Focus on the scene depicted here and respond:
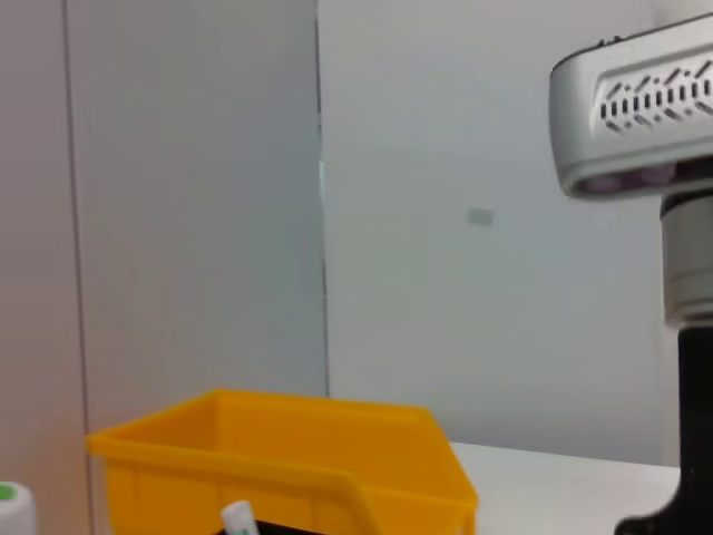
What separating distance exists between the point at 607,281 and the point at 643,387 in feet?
0.424

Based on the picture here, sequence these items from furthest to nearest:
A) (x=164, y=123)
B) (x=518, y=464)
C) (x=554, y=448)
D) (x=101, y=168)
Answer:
(x=554, y=448) → (x=518, y=464) → (x=164, y=123) → (x=101, y=168)

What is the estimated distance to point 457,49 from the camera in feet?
2.748

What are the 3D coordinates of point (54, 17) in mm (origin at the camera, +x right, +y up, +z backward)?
(-210, 181, -489)

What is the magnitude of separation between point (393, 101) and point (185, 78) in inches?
12.35

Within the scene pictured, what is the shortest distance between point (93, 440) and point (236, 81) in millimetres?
414

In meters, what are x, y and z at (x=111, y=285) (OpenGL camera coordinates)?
(-0.185, -0.012, -0.533)

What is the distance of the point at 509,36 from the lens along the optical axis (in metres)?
0.821

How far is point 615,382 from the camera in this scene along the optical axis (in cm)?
80.4

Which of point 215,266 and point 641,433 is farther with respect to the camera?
point 641,433

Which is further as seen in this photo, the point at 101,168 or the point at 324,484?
the point at 101,168

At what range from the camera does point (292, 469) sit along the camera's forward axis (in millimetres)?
377

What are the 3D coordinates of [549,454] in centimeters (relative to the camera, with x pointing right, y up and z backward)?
(22.3, -20.4, -75.9)

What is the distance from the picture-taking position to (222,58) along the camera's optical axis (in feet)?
2.243

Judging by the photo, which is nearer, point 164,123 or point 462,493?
point 462,493

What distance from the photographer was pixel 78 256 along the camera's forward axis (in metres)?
0.504

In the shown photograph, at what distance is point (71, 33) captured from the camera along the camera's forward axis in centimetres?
50.4

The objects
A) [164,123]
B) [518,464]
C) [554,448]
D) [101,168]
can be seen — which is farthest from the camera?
[554,448]

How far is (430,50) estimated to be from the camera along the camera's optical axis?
846 mm

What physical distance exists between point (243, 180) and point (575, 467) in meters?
0.460

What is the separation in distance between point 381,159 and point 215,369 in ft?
1.181

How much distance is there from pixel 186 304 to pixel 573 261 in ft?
1.506

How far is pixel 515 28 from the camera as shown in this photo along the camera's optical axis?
2.687ft
